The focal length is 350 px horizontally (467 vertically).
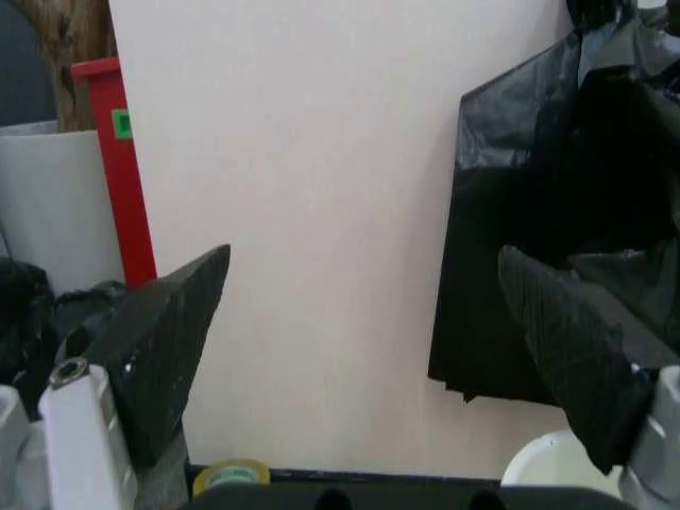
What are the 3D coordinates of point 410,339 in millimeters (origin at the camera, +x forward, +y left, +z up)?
(533, -109, -96)

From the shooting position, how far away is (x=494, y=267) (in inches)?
16.66

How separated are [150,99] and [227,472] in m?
0.461

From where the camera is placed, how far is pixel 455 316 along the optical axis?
44.9 centimetres

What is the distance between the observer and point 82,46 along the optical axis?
30.11 inches

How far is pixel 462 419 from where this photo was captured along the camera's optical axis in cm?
56.4

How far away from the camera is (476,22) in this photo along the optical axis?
41.4cm

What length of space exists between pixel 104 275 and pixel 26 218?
168 millimetres

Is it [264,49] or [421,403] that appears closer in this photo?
[264,49]

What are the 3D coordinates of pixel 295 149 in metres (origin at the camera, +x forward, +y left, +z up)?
(0.471, 0.060, 0.110)

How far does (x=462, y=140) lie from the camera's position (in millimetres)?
405

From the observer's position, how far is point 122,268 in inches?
28.97

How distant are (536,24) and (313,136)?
287 mm

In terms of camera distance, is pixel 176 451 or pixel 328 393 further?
pixel 176 451

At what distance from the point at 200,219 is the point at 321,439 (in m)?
0.340

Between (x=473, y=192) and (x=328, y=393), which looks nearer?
(x=473, y=192)

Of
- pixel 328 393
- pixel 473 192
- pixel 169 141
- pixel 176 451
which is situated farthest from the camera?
pixel 176 451

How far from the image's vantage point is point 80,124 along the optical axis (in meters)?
0.800

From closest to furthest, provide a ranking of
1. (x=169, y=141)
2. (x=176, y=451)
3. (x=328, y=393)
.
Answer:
(x=169, y=141) → (x=328, y=393) → (x=176, y=451)

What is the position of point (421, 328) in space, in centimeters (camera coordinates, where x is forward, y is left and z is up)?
(52.7, -12.4, -8.2)

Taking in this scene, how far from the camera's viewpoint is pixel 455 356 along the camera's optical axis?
1.537 ft

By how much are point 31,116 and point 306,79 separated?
902 millimetres

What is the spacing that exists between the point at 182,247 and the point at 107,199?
1.056ft
